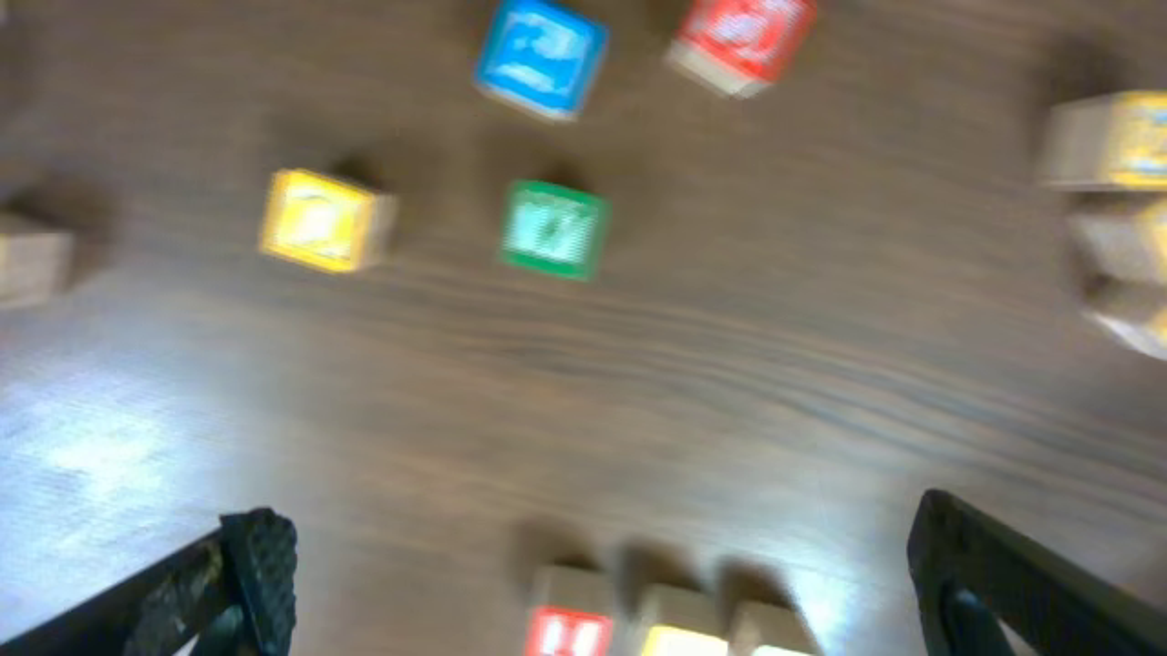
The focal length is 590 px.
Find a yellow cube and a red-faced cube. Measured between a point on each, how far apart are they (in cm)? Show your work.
Yellow cube: pixel (330, 217), depth ≈ 21.5 cm
Red-faced cube: pixel (573, 591), depth ≈ 26.2 cm
Gap across the image ≈ 18.0 cm
Depth gap = 26.2 - 21.5 = 4.7 cm
Total distance = sqrt(gap across the image^2 + depth gap^2) = sqrt(18.0^2 + 4.7^2) = 18.6 cm
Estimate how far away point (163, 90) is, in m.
0.23
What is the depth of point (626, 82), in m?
0.23
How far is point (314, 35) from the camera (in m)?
0.23
